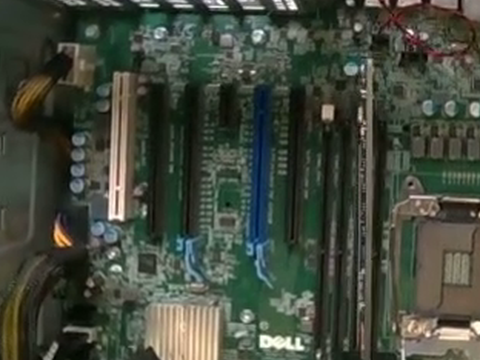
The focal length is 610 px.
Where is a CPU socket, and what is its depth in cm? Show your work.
Location: (457, 245)
Edge pixels: (456, 348), (459, 197)
Apparent size = sqrt((459 - 456)^2 + (348 - 197)^2) = 151 px
Physical size: about 8.6 cm
Distance from the camera = focal length * physical size / apparent size = 610 * 8.6 / 151 = 34.7 cm
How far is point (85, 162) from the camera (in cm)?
36.2
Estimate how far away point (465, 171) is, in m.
0.349
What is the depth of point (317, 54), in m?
0.355
